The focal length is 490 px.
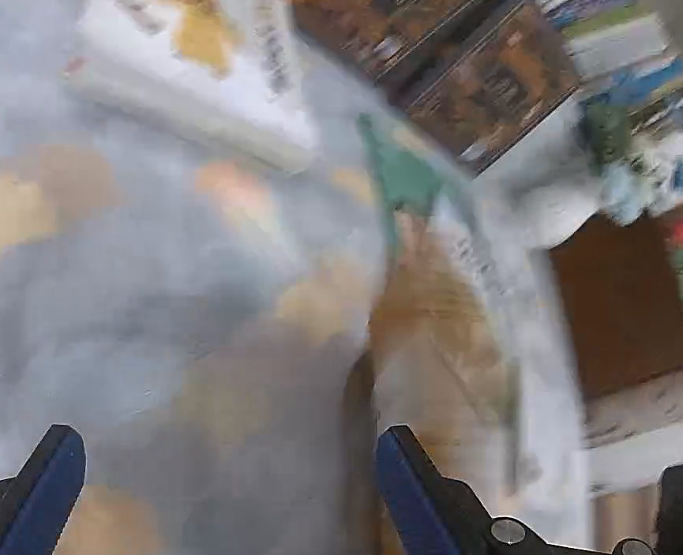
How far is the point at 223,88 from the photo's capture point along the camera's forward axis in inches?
10.21

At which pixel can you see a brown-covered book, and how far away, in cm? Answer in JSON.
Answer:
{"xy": [620, 306], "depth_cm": 73.5}

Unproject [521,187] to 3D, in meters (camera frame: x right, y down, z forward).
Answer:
(0.323, -0.157, 0.809)

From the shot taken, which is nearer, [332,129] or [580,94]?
[332,129]

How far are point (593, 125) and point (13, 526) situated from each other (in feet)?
2.645

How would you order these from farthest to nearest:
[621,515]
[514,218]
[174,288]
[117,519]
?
[621,515] → [514,218] → [174,288] → [117,519]

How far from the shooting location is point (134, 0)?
0.234m

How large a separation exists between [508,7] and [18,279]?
54.0 centimetres

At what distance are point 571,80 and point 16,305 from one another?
66.6 cm

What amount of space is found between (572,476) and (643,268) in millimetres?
366

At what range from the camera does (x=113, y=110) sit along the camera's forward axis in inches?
9.23

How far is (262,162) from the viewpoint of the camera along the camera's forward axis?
0.302 meters

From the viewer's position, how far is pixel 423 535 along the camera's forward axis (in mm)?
82

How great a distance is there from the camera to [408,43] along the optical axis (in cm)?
49.4

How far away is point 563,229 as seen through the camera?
0.731 meters

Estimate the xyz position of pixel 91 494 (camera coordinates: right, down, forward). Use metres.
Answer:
(-0.093, 0.085, 0.156)

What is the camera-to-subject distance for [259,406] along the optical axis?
0.237m

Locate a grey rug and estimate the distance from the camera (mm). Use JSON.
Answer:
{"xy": [44, 330], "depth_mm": 167}

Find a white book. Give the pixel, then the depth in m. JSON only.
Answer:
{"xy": [194, 39], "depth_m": 0.261}

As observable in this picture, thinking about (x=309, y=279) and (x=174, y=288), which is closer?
(x=174, y=288)
